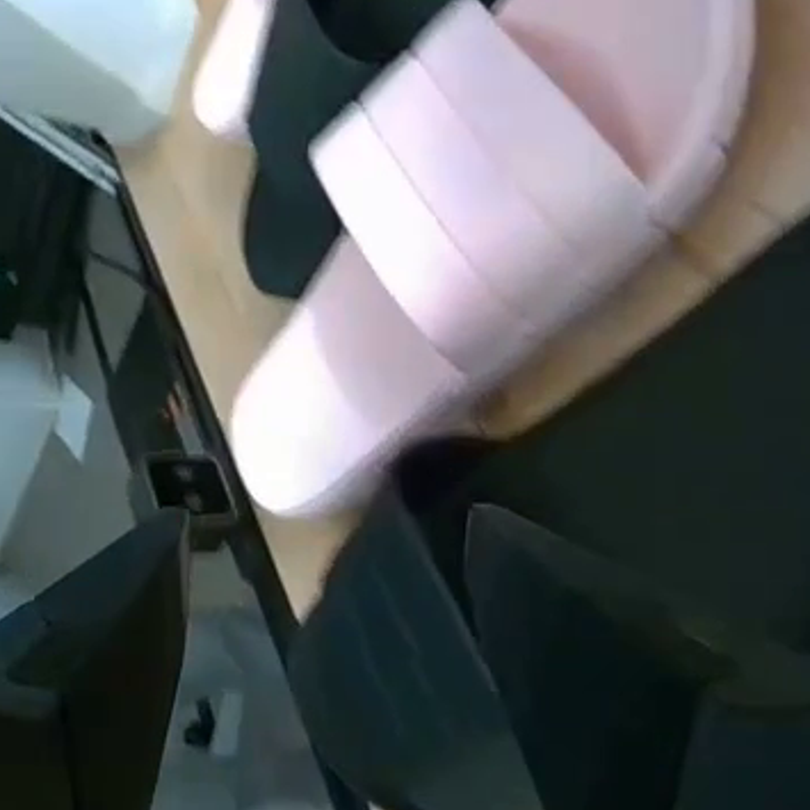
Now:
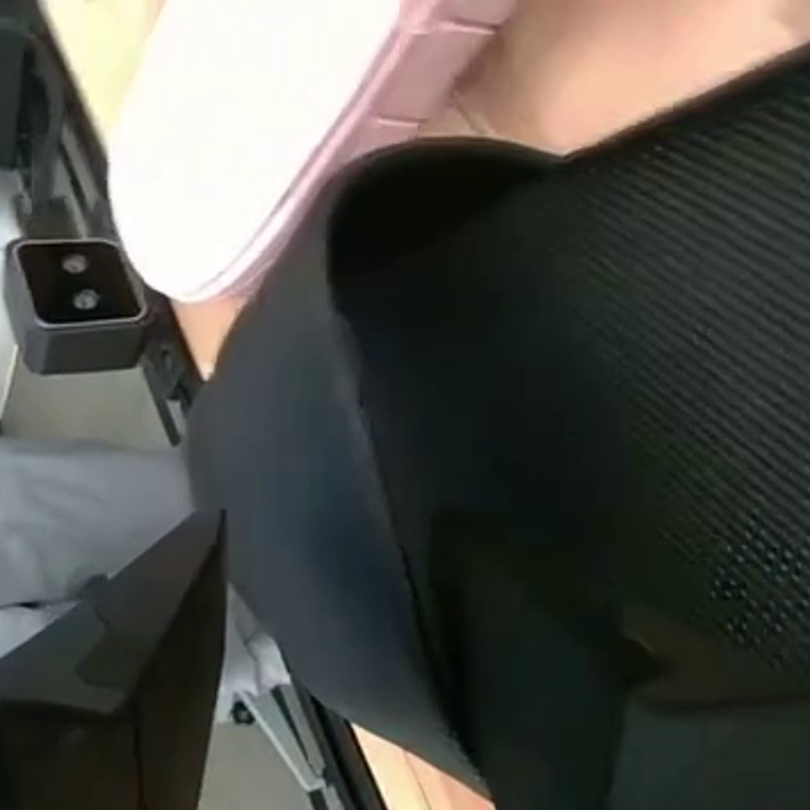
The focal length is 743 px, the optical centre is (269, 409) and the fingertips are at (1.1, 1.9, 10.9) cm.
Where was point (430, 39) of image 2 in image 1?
[460, 392]
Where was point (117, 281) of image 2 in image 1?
[216, 488]
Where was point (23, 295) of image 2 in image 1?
[148, 493]
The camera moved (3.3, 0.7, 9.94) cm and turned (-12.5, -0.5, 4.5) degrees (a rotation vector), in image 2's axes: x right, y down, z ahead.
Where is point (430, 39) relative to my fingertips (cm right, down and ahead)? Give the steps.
In image 1: (460, 392)
Lens distortion: small
Without the rotation = (460, 392) rotated by (12.5, 0.5, -4.5) degrees = (465, 210)
Disparity in y = 210 - 39 = 171 px
Pixels from centre = 210 - 409 = -199 px
Depth = (focal length * move down - pixels from centre * move ahead) / disparity = (743 * 0.7 - (-199) * 9.94) / 171 = (520.1 - (-1978.06)) / 171 = 2498.16 / 171 = 14.6 cm
Right of the camera = (x - centre x) * depth / focal length = (430 - 269) * 14.6 / 743 = 3.2 cm
Down from the camera = (y - centre y) * depth / focal length = (39 - 409) * 14.6 / 743 = -7.3 cm
Offset = (right, down, depth) - fingertips = (3.2, -7.3, 14.6) - (1.1, 1.9, 10.9) = (2.1, -9.2, 3.7) cm
Between the fingers? no
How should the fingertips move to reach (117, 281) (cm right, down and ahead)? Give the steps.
In image 1: (216, 488)
Lens distortion: small
Without the rotation = (216, 488) rotated by (12.5, 0.5, -4.5) degrees = (222, 329)
Disparity in x = 222 - 117 = 105 px
Pixels from centre = 222 - 269 = -47 px
Depth = (focal length * move right - pixels from centre * move ahead) / disparity = (743 * 3.3 - (-47) * 9.94) / 105 = (2451.9 - (-467.18)) / 105 = 2919.08 / 105 = 27.8 cm
Right of the camera = (x - centre x) * depth / focal length = (117 - 269) * 27.8 / 743 = -5.7 cm
Down from the camera = (y - centre y) * depth / focal length = (281 - 409) * 27.8 / 743 = -4.8 cm
Offset = (right, down, depth) - fingertips = (-5.7, -4.8, 27.8) - (1.1, 1.9, 10.9) = (-6.8, -6.7, 16.9) cm
Between the fingers? no
